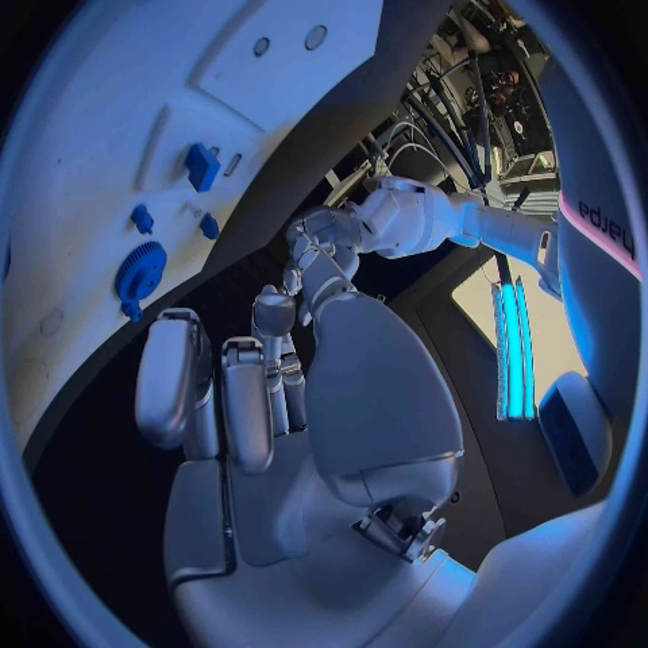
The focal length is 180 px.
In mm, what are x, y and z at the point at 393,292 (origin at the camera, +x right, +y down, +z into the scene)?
(1326, -450, 3043)

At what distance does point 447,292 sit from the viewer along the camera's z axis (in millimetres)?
2111

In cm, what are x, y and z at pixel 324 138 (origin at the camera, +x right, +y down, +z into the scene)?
(1.1, -28.0, 27.5)

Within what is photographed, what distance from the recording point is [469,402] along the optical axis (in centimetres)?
116.6

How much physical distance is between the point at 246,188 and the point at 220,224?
6.2 cm

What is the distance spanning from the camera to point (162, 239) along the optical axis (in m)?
0.14

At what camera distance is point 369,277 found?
2.97 meters

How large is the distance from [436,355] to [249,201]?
6.696ft

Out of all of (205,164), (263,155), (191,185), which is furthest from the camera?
(263,155)

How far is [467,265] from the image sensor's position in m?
2.02

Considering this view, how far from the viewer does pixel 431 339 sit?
1.91 metres

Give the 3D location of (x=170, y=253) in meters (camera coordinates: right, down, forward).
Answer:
(-0.178, -0.068, 0.169)

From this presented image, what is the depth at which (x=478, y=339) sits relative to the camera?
139.4 cm

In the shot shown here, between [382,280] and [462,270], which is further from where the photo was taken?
[382,280]

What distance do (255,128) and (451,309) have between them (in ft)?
8.08

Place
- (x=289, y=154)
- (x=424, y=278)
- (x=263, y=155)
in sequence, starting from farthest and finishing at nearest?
1. (x=424, y=278)
2. (x=289, y=154)
3. (x=263, y=155)

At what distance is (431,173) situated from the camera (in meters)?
0.94

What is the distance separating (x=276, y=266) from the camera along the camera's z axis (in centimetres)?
139.9

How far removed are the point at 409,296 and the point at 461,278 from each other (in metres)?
0.89

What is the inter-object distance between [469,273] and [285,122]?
274.4 cm

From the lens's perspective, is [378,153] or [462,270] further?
[462,270]

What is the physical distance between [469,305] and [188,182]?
2.42 metres

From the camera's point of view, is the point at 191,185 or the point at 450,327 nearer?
the point at 191,185
